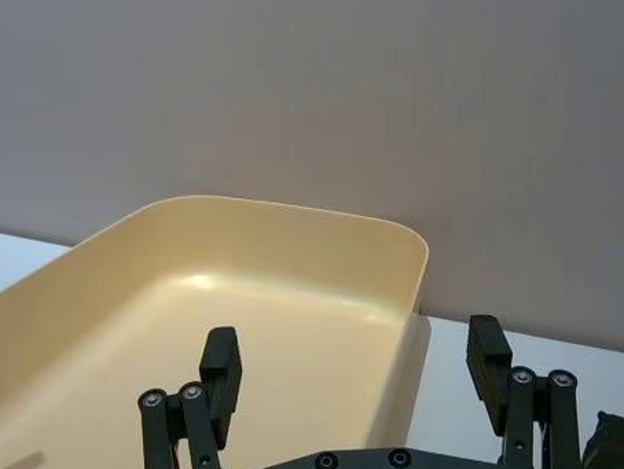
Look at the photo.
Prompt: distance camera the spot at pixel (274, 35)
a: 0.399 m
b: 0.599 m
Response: a

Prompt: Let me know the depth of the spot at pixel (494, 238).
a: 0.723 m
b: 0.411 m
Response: b

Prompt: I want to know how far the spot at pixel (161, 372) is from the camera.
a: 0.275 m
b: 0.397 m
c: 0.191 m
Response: b

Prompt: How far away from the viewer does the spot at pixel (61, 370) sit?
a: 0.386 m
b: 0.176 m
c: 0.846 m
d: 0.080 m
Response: a

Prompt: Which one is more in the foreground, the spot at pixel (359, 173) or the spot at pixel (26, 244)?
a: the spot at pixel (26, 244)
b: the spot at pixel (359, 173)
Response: b

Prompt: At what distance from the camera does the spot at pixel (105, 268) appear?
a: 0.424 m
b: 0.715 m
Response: a

